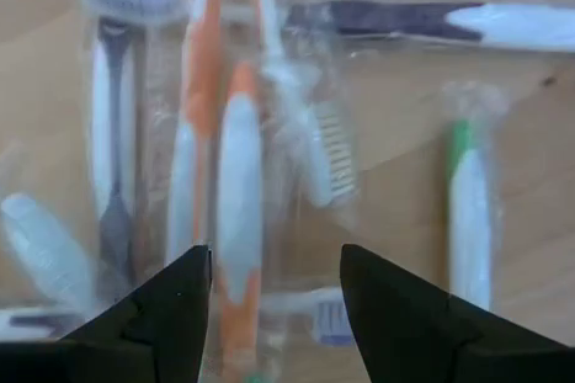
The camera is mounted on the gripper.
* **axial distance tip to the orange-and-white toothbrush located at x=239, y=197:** 2.2 centimeters
